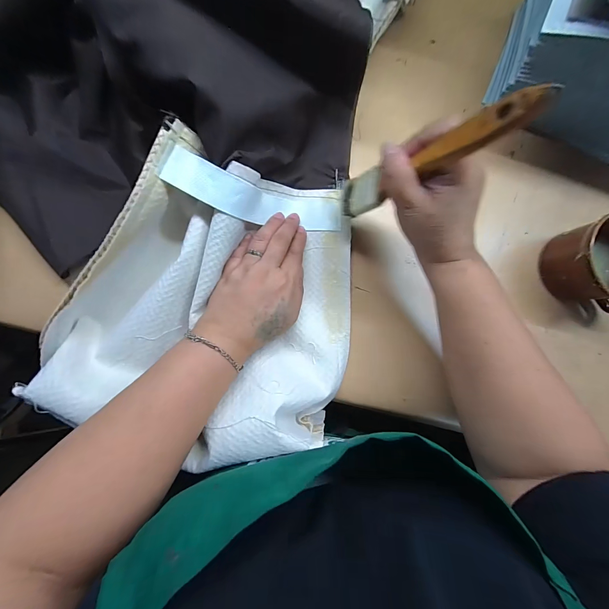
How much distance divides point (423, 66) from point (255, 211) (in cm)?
26.6

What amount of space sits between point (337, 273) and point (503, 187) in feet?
0.706

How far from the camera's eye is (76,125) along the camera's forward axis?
1.008 ft

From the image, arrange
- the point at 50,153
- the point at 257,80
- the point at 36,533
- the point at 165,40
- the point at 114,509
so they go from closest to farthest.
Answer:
1. the point at 36,533
2. the point at 114,509
3. the point at 165,40
4. the point at 257,80
5. the point at 50,153

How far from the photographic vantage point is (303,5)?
225 millimetres

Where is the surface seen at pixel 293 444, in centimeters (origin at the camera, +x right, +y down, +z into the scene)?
(-0.9, 11.4, 24.7)

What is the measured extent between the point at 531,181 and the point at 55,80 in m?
0.511

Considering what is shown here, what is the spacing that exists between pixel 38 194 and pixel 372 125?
13.47 inches

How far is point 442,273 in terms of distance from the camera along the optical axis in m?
0.238

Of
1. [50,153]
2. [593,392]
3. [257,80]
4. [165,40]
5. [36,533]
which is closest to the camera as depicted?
[36,533]

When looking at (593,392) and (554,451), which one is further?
(593,392)

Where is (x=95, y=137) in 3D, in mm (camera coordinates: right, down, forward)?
(-213, -170, 306)

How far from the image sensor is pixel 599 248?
1.078 feet

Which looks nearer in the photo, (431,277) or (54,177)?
(431,277)

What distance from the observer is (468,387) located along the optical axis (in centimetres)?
23.8

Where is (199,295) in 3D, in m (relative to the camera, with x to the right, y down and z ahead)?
(-0.097, -0.008, 0.278)

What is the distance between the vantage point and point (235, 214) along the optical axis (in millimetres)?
262

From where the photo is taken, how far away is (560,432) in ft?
0.681

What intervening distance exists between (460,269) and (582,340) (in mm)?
234

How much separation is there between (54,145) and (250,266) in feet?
0.725

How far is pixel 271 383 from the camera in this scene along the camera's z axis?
266 mm

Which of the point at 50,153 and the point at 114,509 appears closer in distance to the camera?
the point at 114,509

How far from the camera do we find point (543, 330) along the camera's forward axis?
1.105 feet
